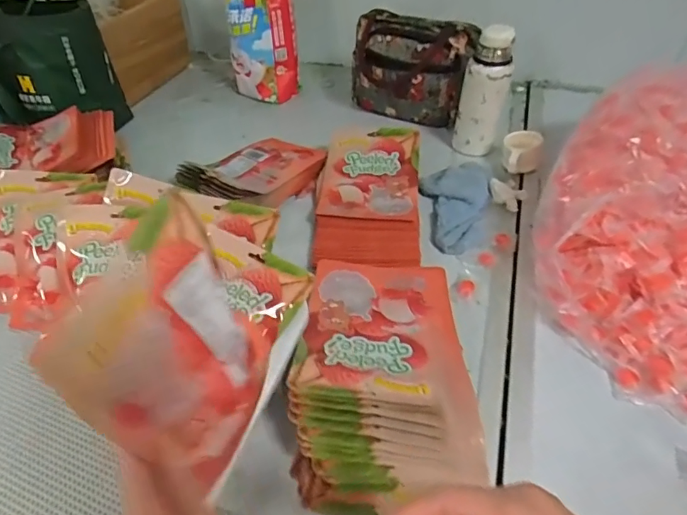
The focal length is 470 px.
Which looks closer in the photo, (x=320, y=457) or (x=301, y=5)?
(x=320, y=457)

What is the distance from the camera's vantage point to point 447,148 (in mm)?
1003

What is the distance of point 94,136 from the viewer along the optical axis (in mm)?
813

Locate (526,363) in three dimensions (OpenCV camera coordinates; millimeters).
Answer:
(224, 131, 605)

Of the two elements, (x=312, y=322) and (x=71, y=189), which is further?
(x=71, y=189)

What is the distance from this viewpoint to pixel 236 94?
3.760 feet

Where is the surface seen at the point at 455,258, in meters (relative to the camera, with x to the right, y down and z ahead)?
(0.165, 0.001, 0.727)

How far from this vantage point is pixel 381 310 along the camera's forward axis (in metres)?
0.599

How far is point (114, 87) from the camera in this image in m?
0.975

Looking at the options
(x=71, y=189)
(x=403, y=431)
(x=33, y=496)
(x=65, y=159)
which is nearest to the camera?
(x=403, y=431)

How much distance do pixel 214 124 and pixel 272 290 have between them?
0.640m

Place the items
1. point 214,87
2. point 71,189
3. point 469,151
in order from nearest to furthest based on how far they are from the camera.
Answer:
point 71,189 → point 469,151 → point 214,87

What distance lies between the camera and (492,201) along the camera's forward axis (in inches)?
33.17

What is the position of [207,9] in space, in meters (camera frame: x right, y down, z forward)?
(-0.389, -0.704, 1.303)

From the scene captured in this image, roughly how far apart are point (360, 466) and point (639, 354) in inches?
14.61

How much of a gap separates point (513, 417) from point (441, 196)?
396 millimetres

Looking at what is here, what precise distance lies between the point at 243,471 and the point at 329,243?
35.3 cm

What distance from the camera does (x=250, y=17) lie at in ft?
3.320

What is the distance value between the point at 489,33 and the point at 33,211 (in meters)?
0.789

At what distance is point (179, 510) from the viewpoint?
275 mm

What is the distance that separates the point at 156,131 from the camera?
101.0 centimetres

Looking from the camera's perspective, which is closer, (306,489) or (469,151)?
(306,489)

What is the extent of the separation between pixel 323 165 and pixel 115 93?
51.1 centimetres
